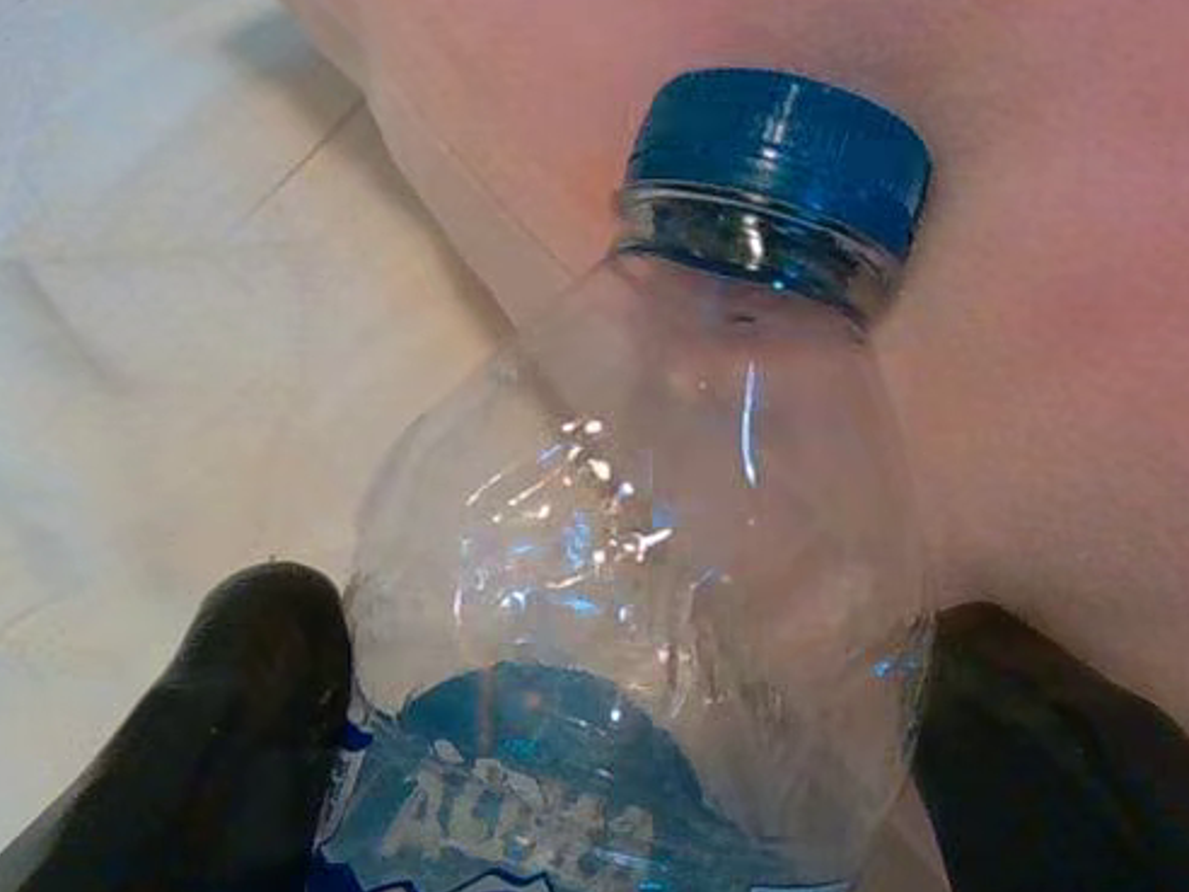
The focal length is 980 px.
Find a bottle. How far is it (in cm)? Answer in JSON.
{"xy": [641, 603], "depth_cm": 8.5}
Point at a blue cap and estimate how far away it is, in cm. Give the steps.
Location: (791, 141)
Edges: (651, 114), (927, 187)
Size in pixels = sqrt((927 - 651)**2 + (187 - 114)**2) = 285 px
Real size ~ 2.5 cm
Depth = focal length * real size / size in pixels = 980 * 2.5 / 285 = 8.6 cm
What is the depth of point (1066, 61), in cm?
7.8
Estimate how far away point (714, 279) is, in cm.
8.8
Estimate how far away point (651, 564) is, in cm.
8.6
